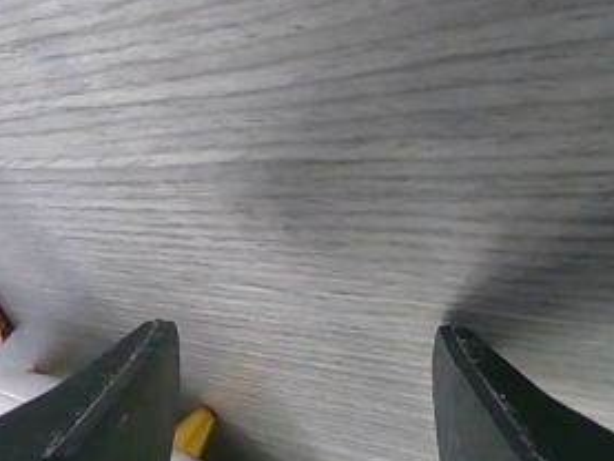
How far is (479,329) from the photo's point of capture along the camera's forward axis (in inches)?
5.66

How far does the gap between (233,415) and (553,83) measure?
0.146 metres

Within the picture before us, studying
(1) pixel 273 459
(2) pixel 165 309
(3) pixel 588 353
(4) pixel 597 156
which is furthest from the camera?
(1) pixel 273 459

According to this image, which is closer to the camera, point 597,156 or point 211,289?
point 597,156

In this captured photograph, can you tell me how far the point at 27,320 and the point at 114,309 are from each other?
56 millimetres

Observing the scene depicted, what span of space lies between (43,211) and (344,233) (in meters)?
0.092

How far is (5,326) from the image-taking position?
0.274 metres

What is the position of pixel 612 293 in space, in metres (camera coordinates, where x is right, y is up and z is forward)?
(0.043, -0.009, 0.122)

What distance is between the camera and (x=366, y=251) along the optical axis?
0.147 m

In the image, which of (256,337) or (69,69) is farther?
(256,337)

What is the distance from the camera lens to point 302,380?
0.191 metres

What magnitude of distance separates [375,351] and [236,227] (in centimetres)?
3.6

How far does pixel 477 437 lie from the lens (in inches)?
4.24

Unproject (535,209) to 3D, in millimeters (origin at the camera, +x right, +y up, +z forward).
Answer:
(31, 3, 119)

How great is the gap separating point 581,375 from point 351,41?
0.213ft

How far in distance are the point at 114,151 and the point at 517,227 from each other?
8.3 cm

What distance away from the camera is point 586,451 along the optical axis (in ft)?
0.288

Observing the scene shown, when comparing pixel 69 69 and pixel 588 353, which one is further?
pixel 69 69

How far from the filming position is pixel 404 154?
0.126m

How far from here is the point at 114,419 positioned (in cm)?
10.2

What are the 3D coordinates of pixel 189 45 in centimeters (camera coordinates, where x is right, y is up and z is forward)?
(-1.8, 2.9, 13.6)

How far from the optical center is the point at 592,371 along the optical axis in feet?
0.444

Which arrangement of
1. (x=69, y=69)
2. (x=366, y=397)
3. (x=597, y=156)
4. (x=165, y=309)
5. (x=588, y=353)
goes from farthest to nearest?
(x=165, y=309) > (x=366, y=397) > (x=69, y=69) > (x=588, y=353) > (x=597, y=156)
